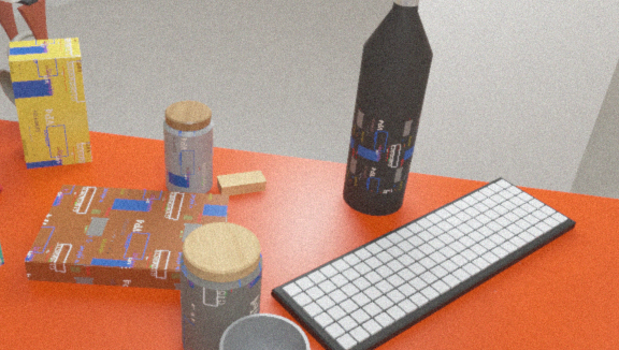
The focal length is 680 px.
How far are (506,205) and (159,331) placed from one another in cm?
51.7

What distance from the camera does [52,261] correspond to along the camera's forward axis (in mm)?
781

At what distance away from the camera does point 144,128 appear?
289.2cm

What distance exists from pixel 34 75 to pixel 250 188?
0.335 m

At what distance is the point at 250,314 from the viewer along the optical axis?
0.686 meters

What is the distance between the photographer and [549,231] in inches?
37.18

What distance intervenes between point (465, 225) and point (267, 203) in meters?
0.274

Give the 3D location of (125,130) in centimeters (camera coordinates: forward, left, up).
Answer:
(286.5, 78.7, 19.0)

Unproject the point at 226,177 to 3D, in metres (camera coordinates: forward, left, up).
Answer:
(0.976, 0.120, -0.004)

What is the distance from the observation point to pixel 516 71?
2.262m

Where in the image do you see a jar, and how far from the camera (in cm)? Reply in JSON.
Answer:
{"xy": [188, 147], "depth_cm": 90.1}

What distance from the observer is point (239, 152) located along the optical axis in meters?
1.063

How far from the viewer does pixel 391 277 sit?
2.736ft

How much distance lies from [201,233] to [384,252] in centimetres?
28.1

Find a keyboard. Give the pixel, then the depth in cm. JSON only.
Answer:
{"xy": [418, 268], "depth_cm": 85.1}

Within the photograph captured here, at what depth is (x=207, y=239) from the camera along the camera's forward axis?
0.672m

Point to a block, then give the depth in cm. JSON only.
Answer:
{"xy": [241, 183], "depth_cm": 96.9}
